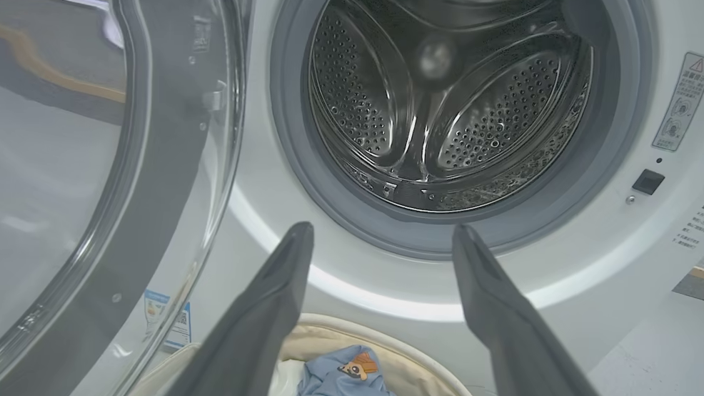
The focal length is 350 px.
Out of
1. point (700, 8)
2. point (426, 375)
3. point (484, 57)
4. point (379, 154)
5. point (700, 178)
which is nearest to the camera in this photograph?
point (700, 8)

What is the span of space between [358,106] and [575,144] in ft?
1.232

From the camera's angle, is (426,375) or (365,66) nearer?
(426,375)

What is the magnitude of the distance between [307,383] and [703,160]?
1.434 feet

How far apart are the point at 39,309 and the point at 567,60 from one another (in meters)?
0.647

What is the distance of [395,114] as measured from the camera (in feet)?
2.012

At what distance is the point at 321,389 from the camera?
35.5cm

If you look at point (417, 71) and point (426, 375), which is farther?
point (417, 71)

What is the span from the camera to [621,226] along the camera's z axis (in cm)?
31.3

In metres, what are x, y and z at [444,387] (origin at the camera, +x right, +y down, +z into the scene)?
(0.102, 0.209, 0.376)

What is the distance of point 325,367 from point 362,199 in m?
0.185

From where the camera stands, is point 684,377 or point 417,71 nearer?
point 417,71

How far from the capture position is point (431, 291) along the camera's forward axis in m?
0.395

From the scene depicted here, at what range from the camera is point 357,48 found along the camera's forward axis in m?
0.561

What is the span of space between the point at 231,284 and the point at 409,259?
0.204m

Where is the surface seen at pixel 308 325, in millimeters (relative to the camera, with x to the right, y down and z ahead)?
(-48, 144, 403)

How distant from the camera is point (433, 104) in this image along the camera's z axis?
58.4 cm

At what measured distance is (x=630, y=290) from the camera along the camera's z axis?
32.8 centimetres

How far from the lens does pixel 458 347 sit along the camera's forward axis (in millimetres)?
406

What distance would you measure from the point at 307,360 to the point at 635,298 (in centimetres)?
36.5

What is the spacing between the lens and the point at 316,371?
1.259 feet

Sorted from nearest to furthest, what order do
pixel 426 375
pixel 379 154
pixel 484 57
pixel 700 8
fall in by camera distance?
pixel 700 8 → pixel 426 375 → pixel 484 57 → pixel 379 154

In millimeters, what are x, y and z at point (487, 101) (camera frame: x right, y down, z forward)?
(225, -161, 560)
